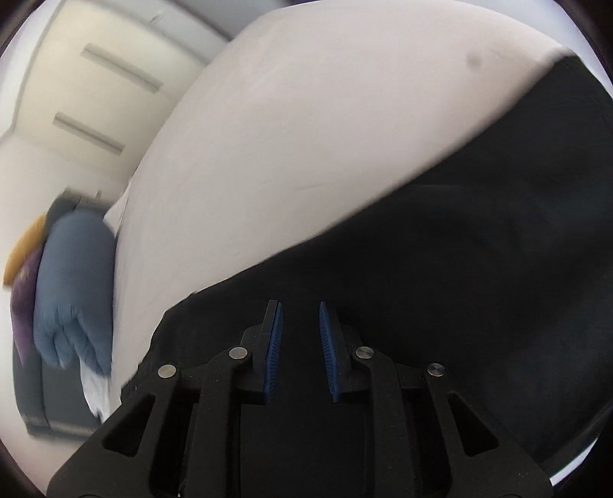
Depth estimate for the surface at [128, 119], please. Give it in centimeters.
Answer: Depth: 148.7 cm.
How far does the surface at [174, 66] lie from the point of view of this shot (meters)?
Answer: 1.333 m from the camera.
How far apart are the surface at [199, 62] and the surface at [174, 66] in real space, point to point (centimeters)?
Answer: It comes to 22.2 cm.
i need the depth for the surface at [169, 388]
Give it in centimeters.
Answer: The surface at [169, 388] sits about 6.0 cm away.
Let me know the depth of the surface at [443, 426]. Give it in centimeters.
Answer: Looks like 4.5 cm.
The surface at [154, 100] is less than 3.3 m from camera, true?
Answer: yes
